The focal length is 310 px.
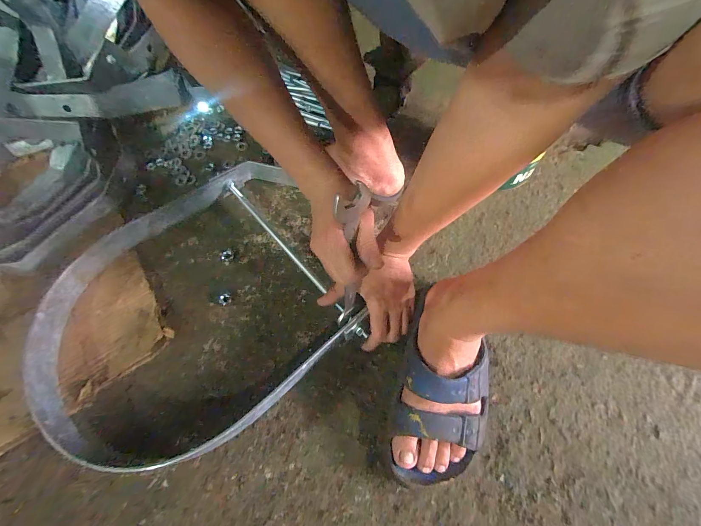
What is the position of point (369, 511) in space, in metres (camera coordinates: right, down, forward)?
(0.023, 0.300, 0.370)

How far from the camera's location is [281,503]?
1.241ft

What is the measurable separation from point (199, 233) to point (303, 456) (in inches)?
15.96

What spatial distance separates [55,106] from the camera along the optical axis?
613 mm

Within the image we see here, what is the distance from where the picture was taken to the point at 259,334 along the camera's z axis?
0.480m

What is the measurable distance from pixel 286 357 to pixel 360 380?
116mm

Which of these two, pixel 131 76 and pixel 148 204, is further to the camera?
pixel 131 76

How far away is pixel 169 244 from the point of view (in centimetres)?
54.7

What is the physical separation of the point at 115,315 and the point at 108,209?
0.209 metres

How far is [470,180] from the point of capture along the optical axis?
10.54 inches

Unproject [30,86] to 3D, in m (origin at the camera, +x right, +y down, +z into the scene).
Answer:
(-0.627, -0.346, 0.602)

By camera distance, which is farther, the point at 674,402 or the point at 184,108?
the point at 184,108

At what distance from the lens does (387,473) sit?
0.386m

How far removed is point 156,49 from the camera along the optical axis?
0.738 metres

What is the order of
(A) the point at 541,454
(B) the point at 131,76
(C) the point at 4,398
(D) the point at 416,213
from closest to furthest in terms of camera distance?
(D) the point at 416,213, (A) the point at 541,454, (C) the point at 4,398, (B) the point at 131,76

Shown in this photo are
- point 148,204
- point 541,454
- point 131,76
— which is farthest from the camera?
point 131,76

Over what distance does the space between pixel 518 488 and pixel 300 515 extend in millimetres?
269

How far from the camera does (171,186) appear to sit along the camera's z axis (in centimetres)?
62.8

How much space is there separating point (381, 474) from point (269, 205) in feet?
1.549

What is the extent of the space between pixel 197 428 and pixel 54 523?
188mm

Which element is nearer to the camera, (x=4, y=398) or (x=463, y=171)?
(x=463, y=171)

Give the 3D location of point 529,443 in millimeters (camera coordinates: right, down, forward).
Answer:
(233, 235, 399)

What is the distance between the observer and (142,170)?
0.636 metres
